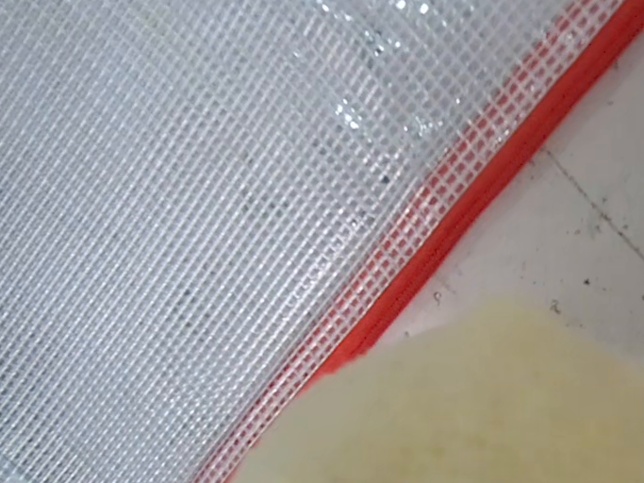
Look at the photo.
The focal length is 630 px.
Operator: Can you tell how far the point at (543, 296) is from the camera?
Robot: 15.3 centimetres
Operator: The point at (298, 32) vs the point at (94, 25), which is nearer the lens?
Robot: The point at (298, 32)
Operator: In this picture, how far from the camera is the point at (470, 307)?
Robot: 16.2 centimetres
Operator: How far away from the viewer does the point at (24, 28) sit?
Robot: 21.2 centimetres
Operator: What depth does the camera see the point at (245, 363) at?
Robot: 19.4 centimetres
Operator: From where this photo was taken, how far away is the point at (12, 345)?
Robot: 23.1 centimetres
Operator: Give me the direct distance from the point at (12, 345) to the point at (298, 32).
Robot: 13.1 centimetres
